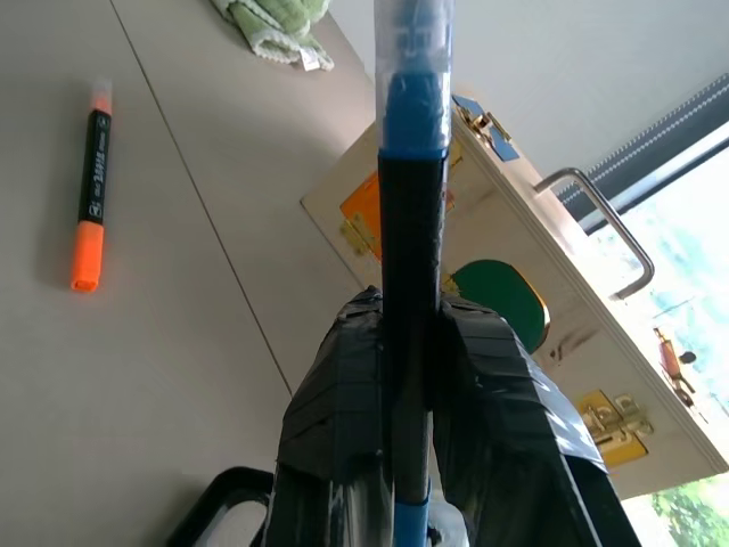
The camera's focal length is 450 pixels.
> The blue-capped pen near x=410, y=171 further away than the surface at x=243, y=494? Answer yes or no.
No
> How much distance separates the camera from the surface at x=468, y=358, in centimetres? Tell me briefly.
Approximately 6.8 cm.
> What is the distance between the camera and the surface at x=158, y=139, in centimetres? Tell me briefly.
It's 28.0 cm away.
